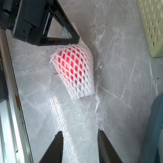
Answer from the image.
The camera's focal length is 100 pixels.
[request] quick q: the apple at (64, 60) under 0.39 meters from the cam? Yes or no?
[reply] yes
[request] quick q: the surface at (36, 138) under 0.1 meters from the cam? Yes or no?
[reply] no
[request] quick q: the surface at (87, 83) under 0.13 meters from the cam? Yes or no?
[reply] no
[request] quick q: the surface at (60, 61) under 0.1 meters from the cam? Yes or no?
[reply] no
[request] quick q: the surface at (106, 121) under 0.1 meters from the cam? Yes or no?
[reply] no
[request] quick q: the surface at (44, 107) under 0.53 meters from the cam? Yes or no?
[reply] yes
